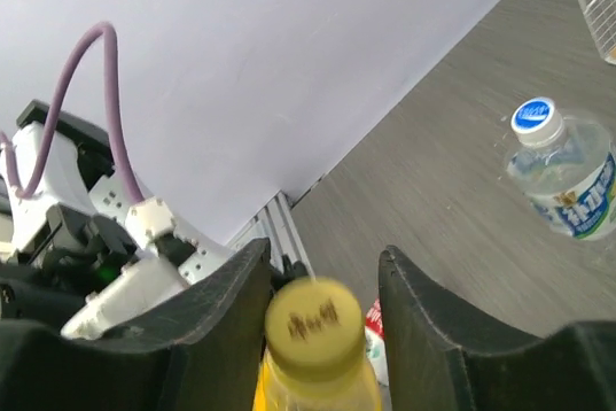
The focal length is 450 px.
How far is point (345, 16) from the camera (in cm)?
75.3
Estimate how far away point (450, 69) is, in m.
0.735
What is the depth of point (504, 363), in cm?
4.4
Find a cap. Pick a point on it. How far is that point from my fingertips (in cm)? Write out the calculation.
Where the fingertips would meet: at (322, 251), depth ~ 14.9 cm
Cap: at (537, 122), depth ~ 29.8 cm
Forward = object depth - fingertip depth = 29.8 - 14.9 = 14.9 cm
Right of the fingertips ~ 14.1 cm
Down from the fingertips ~ -6.8 cm
Straight-line distance = sqrt(forward**2 + right**2 + down**2) = sqrt(14.9**2 + 14.1**2 + (-6.8)**2) = 21.6 cm
